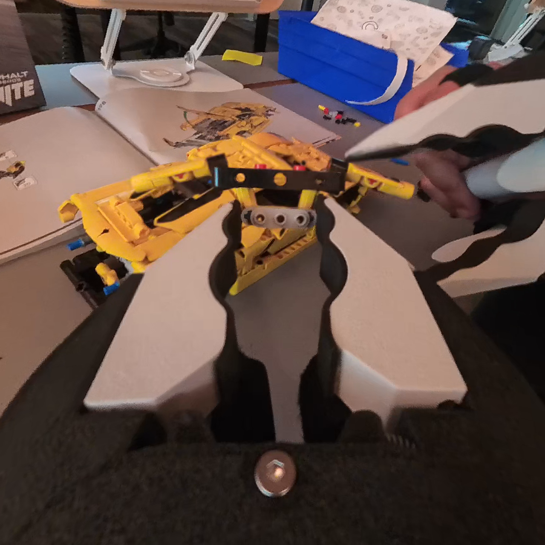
Question: The surface at (x=363, y=286) is less than 6.5cm from camera, true? Reply YES or NO.
Answer: NO

Question: What depth would a depth sensor at the camera report for the grey three-hole beam @ (x=278, y=218)? Use centimetres.
Answer: 14.1

Question: Find which of the open instruction booklet @ (x=7, y=179) and the surface at (x=287, y=375) lies farther from the camera.
Answer: open instruction booklet @ (x=7, y=179)

Question: Need depth of the surface at (x=40, y=353) from the camera. Use centimetres.
Answer: 21.1

Question: Find the real distance, not the image one, between the grey three-hole beam @ (x=278, y=218) and the surface at (x=287, y=375). Use centimetres.
Answer: 11.8

Question: If you measured from the camera, would the surface at (x=541, y=137) or the surface at (x=290, y=122) be closer?
Answer: surface at (x=541, y=137)

